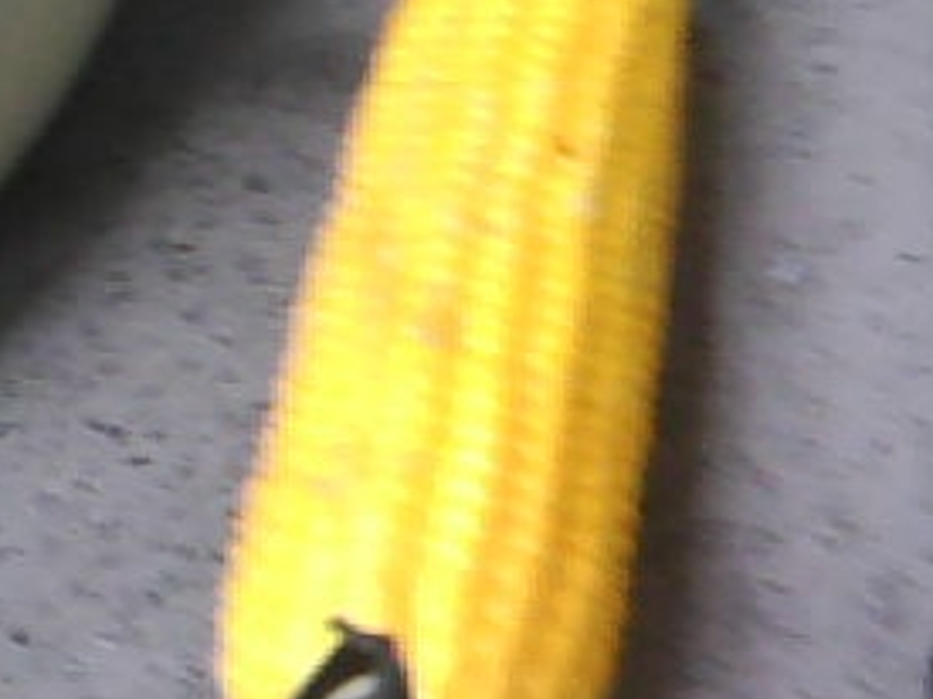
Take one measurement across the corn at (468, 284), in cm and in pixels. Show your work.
Physical size ~ 4.9 cm
Edges: (309, 256), (663, 320)
Size in the image = sqrt((663 - 309)**2 + (320 - 256)**2) = 360 px
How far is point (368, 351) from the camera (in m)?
0.212
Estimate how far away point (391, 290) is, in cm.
21.5
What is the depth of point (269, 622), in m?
0.201
